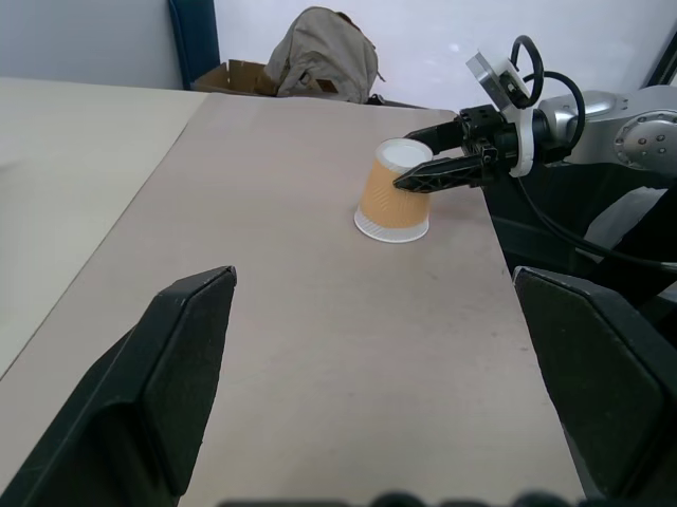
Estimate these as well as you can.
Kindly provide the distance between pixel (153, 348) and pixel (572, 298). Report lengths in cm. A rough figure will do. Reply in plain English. Around 8 centimetres, point to point.
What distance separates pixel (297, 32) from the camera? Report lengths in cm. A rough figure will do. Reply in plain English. Somewhere near 110 centimetres.
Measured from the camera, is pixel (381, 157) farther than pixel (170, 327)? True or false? True.
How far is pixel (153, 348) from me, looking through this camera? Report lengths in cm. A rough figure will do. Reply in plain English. Its depth is about 7 centimetres.
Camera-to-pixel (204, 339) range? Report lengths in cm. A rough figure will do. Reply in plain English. Close to 8 centimetres.
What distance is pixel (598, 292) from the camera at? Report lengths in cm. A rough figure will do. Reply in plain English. I'd estimate 8 centimetres.
